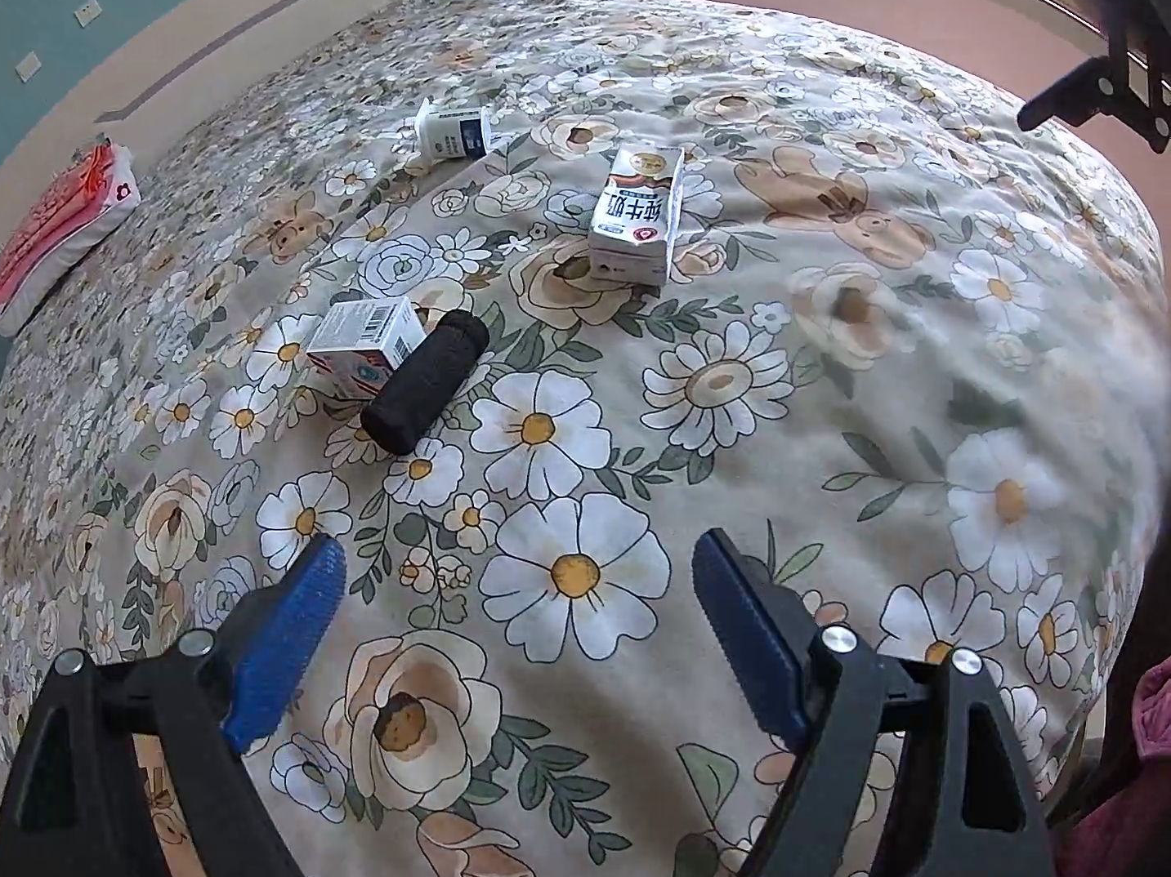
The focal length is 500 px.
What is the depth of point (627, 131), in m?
0.41
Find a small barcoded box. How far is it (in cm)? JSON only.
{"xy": [360, 341], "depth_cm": 26.6}
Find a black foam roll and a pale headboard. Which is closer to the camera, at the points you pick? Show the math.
Black foam roll: at (419, 389), depth ≈ 25.7 cm
Pale headboard: at (247, 24), depth ≈ 113.1 cm
Comparison: 25.7 < 113.1
Closer to the camera: black foam roll
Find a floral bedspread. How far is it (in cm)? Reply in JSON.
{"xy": [896, 367], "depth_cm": 20.6}
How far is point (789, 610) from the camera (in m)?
0.08
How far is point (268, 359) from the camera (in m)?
0.35
